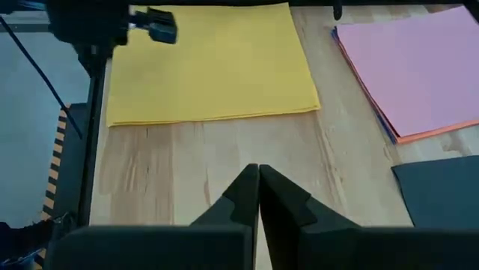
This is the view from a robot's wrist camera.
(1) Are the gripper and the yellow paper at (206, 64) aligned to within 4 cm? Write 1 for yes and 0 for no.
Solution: 0
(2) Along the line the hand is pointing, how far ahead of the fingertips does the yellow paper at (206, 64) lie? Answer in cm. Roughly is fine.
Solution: 31
